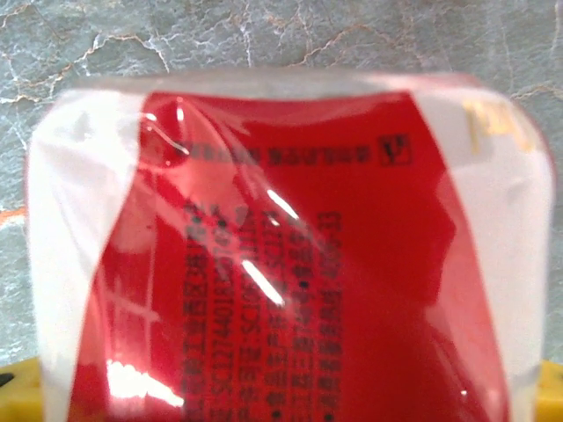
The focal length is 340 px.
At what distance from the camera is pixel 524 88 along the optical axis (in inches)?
3.80

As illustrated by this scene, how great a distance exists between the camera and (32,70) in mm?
98

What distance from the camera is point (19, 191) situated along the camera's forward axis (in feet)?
0.325

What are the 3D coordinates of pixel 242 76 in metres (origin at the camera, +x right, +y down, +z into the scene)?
(-0.012, -0.036, 0.095)

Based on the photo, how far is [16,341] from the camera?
0.101 m

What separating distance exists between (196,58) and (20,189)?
64 millimetres

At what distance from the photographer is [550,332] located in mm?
99

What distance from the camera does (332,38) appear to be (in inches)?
3.81

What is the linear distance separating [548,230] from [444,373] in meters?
0.063

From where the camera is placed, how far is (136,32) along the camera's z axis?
0.097 m

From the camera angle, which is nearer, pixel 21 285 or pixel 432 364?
pixel 432 364

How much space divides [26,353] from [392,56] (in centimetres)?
13.8

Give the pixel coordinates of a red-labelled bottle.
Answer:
[308,246]

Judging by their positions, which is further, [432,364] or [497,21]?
[497,21]

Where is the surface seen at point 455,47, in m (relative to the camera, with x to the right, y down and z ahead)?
(0.048, -0.045, 0.096)

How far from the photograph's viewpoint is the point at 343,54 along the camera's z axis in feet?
0.318

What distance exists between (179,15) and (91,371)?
0.092 m
